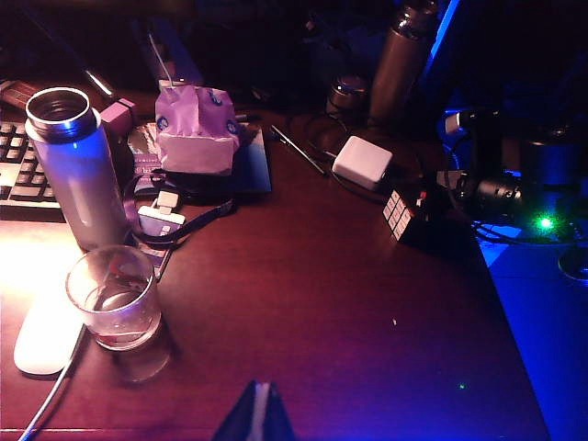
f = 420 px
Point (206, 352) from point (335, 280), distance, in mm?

186 millimetres

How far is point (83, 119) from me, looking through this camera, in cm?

39.4 centimetres

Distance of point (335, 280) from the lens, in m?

0.552 metres

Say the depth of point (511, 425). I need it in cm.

46.4 centimetres

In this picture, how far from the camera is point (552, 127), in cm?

41.6 centimetres

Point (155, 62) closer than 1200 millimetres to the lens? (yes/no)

Yes

